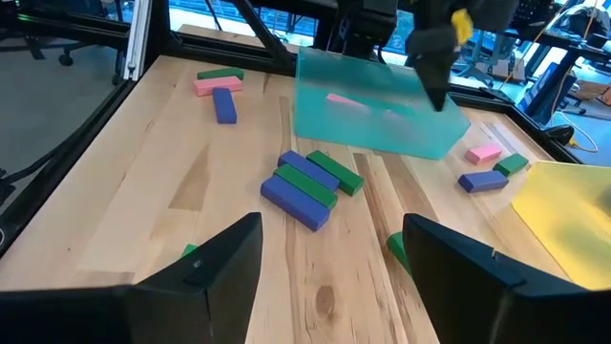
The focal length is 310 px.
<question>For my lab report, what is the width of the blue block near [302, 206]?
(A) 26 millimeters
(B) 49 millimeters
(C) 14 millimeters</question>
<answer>(A)</answer>
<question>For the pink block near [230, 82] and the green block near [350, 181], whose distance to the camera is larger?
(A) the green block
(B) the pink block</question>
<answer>(B)</answer>
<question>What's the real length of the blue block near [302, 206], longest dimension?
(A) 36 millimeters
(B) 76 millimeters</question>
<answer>(B)</answer>
